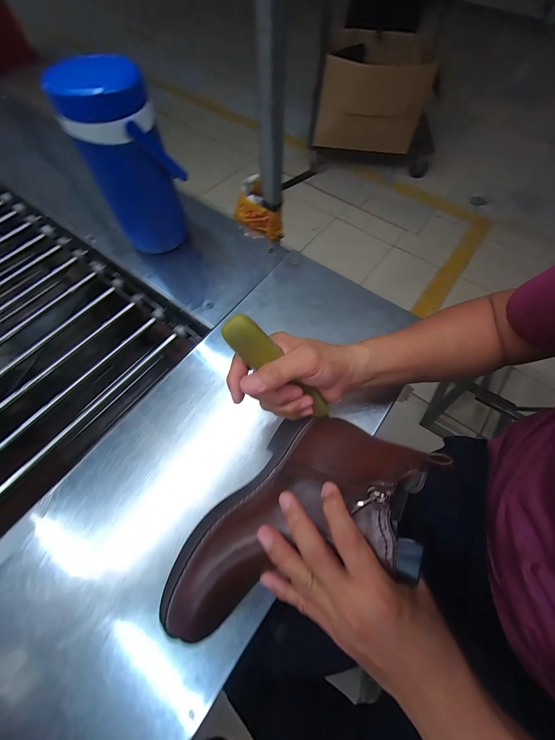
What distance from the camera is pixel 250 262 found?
0.53 metres

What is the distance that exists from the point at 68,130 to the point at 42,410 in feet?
1.35

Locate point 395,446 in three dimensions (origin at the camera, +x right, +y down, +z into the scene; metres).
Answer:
(0.117, 0.076, 0.273)

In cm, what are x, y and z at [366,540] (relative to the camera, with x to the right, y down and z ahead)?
(7.0, 13.4, 21.8)

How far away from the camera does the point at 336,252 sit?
163.0 centimetres

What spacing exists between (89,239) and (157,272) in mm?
166

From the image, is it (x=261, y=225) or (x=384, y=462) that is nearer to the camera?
(x=384, y=462)

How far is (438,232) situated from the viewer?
1647 mm

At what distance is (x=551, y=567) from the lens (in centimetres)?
25.0

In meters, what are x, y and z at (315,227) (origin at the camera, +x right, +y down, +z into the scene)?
(0.228, -0.847, 1.650)

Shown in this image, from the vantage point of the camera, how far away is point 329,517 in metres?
0.22

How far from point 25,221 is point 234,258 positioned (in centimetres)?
50.6

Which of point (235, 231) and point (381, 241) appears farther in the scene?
point (381, 241)

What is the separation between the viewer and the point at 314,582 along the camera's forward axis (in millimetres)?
218

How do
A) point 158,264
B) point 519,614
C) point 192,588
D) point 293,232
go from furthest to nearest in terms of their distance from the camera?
point 293,232
point 158,264
point 519,614
point 192,588

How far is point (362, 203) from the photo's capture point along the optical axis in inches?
69.82

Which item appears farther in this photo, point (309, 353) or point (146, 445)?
point (146, 445)

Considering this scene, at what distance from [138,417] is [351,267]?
1580 mm

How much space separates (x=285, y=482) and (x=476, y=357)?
0.26 metres

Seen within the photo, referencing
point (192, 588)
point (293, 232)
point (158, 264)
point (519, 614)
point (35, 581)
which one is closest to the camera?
point (192, 588)

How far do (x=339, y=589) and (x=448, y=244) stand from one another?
6.290 feet

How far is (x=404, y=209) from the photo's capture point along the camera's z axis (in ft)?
5.59

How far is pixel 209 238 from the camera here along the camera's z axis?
1.783 feet
